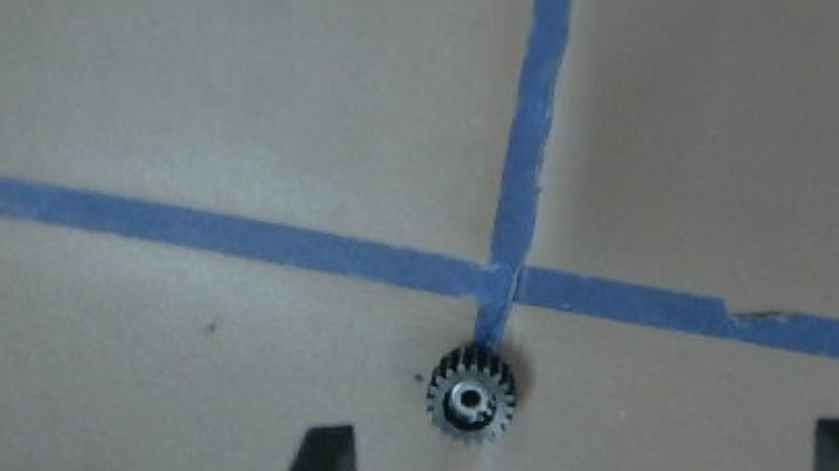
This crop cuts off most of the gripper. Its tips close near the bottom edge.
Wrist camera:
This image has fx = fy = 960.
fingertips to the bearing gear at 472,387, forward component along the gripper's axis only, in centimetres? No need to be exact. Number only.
7
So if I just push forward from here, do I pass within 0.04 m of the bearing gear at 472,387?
Yes.
